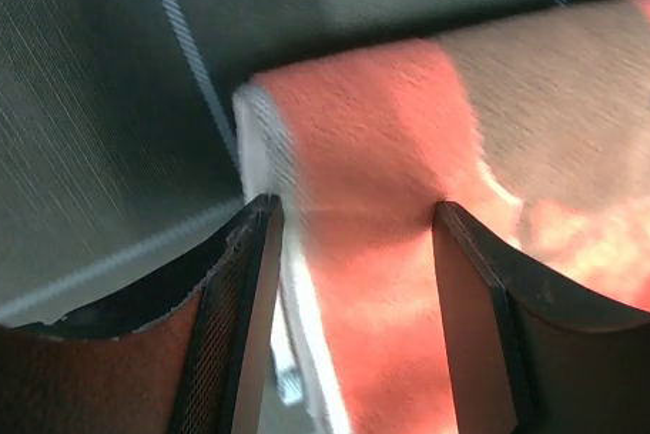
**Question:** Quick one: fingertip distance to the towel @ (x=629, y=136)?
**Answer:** My estimate: 3.4 inches.

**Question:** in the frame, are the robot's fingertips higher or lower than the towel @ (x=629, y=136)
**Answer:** In the frame, the robot's fingertips appear lower than the towel @ (x=629, y=136).

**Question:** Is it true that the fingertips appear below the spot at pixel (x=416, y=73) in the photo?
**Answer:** Yes.

